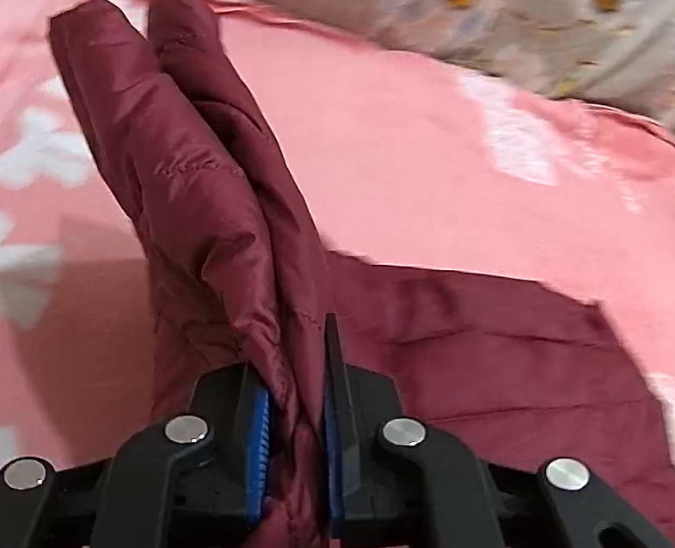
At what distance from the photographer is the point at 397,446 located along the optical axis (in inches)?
3.08

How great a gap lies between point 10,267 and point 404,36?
677mm

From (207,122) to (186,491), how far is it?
0.080m

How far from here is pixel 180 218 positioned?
0.105m

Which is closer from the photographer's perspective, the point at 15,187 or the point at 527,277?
the point at 15,187

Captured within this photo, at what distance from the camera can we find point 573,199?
2.232 feet

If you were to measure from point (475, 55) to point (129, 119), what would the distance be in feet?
2.820

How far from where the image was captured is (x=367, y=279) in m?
0.356

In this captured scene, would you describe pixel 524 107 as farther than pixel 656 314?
Yes

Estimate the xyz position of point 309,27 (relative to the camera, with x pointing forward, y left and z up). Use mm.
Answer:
(714, 37, 359)

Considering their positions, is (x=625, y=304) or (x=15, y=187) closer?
(x=15, y=187)

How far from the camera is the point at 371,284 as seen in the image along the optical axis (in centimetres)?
35.3

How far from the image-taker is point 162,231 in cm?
10.8

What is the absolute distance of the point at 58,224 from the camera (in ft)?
1.160

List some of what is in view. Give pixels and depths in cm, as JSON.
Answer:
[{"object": "jacket", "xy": [211, 182], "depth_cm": 10.6}]

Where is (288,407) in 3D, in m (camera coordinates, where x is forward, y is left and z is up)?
(0.095, 0.009, -0.025)

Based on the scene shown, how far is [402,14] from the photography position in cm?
72.2

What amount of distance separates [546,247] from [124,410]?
0.470 metres
